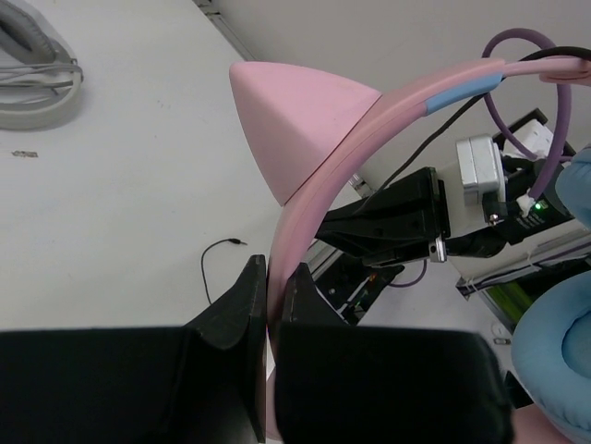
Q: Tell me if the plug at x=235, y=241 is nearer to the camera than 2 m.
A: Yes.
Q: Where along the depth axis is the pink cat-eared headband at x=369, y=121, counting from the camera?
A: 0.107 m.
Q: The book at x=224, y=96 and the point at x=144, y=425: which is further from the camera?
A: I can't answer that: there isn't a book in the photo.
